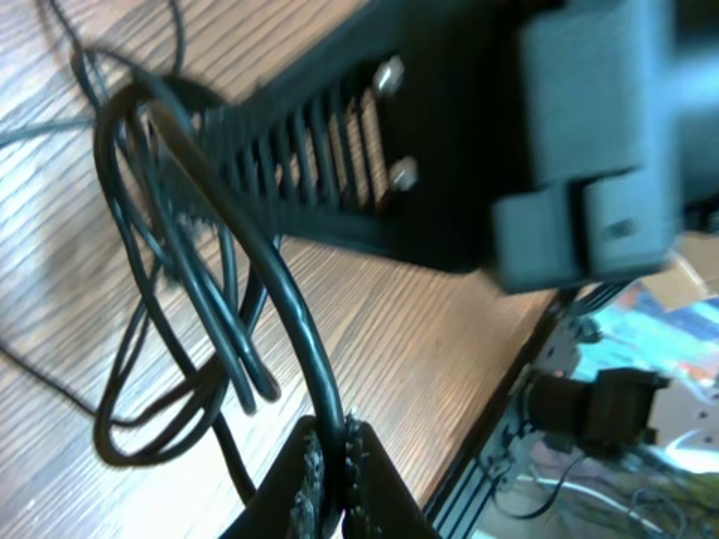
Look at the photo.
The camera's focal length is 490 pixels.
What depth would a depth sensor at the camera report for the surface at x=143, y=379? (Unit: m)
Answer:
Approx. 0.318 meters
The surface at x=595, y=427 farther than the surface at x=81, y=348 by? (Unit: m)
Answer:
Approx. 0.144 meters
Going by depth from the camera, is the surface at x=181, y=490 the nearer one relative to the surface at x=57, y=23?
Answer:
No
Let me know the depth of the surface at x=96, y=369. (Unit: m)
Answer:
Approx. 0.301 meters
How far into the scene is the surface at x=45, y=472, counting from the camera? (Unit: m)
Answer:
Approx. 0.283 meters
